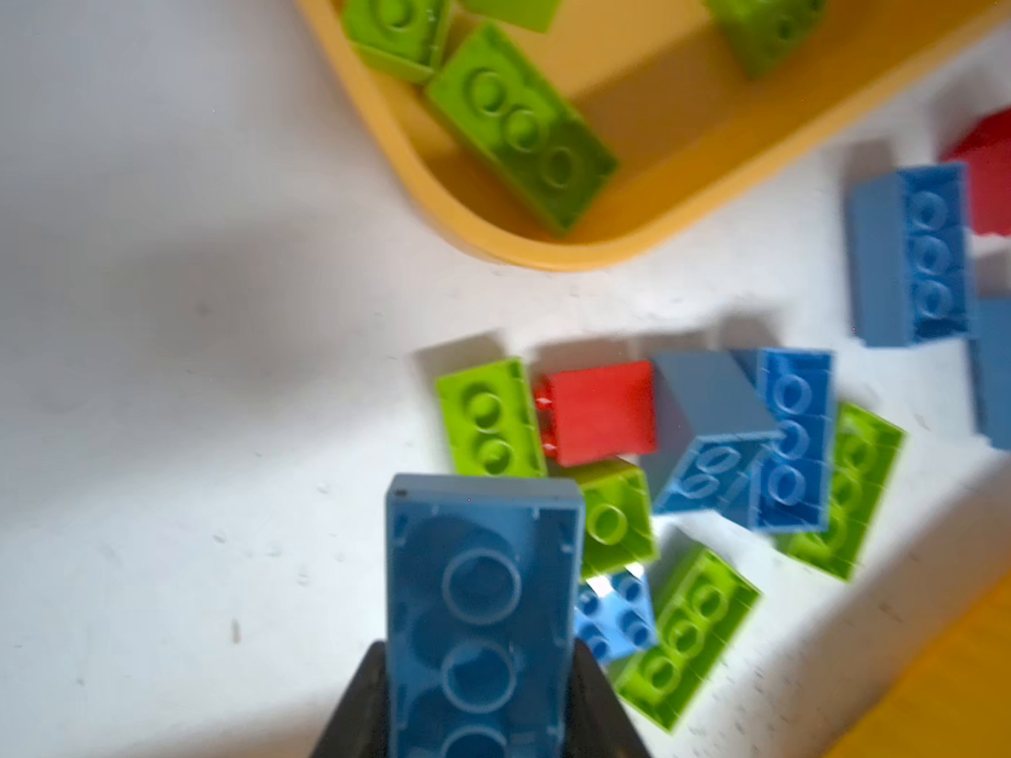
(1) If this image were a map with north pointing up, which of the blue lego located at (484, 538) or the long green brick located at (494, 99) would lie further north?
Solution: The long green brick
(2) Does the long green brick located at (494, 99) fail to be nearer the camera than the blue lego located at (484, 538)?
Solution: Yes
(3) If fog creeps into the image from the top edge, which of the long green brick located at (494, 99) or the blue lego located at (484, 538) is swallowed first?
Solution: The long green brick
